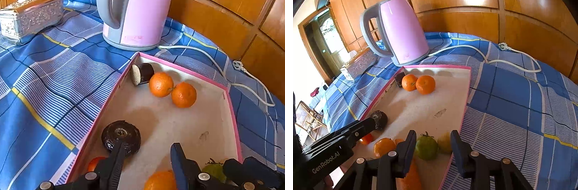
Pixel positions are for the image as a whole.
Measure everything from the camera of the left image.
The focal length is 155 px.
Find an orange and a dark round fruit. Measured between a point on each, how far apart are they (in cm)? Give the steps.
Orange: pixel (159, 188), depth ≈ 12.8 cm
Dark round fruit: pixel (121, 136), depth ≈ 15.9 cm
Difference in the image plane ≈ 5.9 cm
Depth difference = 15.9 - 12.8 = 3.1 cm
Straight-line distance = sqrt(difference in the image plane^2 + depth difference^2) = sqrt(5.9^2 + 3.1^2) = 6.7 cm
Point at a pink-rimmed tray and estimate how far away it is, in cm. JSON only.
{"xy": [108, 102], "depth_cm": 18.1}
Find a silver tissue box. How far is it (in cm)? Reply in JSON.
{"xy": [32, 17], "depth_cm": 25.0}
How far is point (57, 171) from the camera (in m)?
0.133
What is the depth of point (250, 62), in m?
0.425
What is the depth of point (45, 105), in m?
0.179
